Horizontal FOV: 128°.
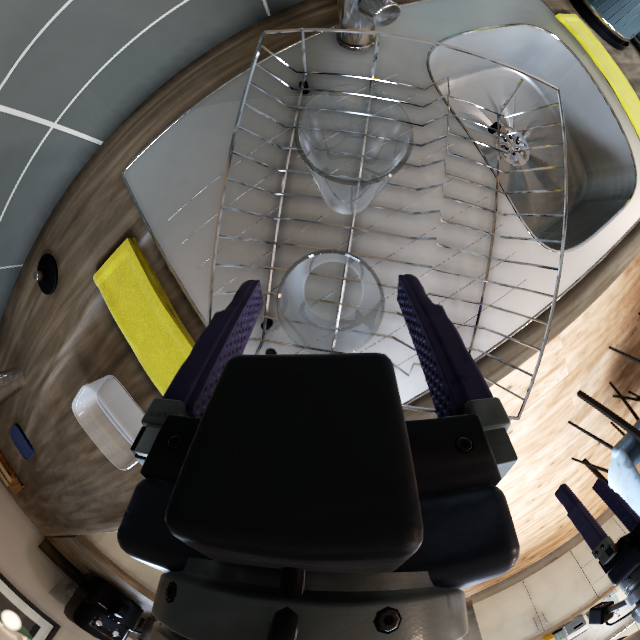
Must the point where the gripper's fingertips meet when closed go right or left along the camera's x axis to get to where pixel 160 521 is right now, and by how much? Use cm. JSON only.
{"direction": "left", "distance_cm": 3.7}

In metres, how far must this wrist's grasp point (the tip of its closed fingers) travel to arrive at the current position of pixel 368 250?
0.148

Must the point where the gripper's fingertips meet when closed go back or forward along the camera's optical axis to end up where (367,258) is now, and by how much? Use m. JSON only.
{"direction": "forward", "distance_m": 0.131}

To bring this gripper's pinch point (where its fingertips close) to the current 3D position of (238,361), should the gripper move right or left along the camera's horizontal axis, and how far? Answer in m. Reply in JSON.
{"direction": "left", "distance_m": 0.020}

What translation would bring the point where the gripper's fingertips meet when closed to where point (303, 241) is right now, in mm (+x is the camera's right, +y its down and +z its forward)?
(-23, -66, 132)

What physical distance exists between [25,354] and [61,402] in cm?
14.9

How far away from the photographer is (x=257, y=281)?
6.44 inches

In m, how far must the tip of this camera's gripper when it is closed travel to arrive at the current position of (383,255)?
0.152

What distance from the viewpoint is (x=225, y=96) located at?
26.5cm

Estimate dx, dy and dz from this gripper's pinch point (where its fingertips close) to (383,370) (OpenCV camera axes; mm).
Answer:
(5, 27, -121)

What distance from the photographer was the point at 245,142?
0.913ft

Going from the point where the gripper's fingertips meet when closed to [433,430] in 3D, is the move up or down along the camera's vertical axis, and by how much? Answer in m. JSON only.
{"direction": "down", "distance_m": 0.043}

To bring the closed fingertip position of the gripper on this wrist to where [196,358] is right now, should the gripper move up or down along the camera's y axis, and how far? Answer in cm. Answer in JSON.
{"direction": "down", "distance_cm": 3.3}

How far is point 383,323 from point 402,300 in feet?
0.541

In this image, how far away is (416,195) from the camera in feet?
0.918

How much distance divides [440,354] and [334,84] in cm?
33.1

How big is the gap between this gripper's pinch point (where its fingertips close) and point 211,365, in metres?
0.089

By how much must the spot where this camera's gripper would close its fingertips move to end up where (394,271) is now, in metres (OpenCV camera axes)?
(0.075, -0.034, 0.132)

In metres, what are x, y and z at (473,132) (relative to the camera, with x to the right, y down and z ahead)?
(0.272, -0.332, 0.378)

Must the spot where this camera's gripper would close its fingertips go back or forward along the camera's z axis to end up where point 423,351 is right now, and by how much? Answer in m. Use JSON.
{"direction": "back", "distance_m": 0.054}
